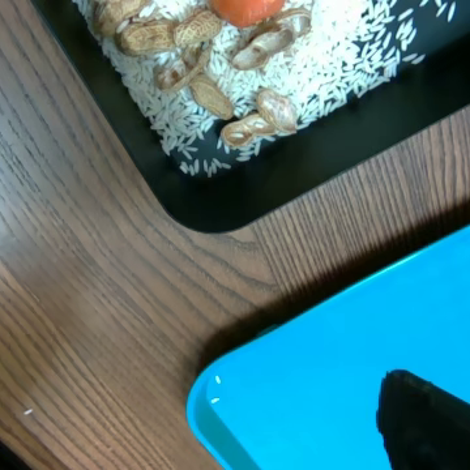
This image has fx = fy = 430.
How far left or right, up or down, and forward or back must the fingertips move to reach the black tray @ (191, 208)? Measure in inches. right by 0.2 inches, up by 0.1 inches and forward by 4.0 inches
